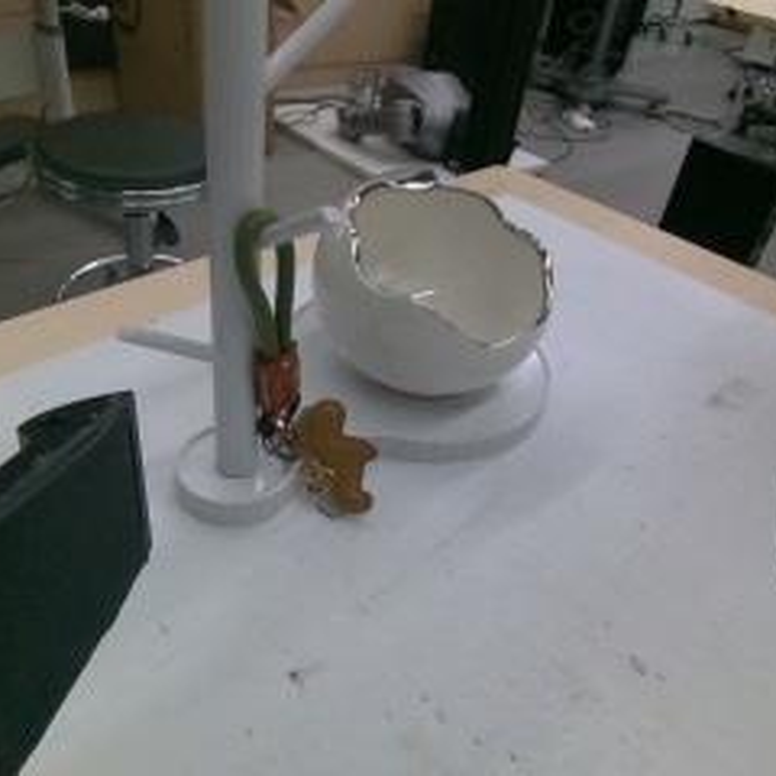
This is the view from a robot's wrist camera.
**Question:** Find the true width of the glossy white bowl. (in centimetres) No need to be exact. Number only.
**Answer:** 14

